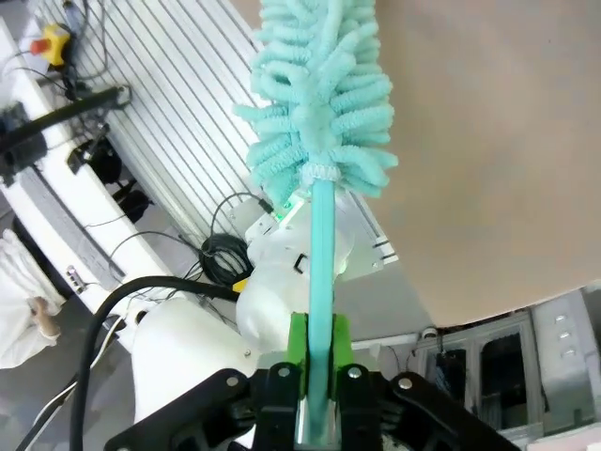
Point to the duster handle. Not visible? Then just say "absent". [319, 255]
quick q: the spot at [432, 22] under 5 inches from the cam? No.
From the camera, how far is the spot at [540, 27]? 9.0 inches.
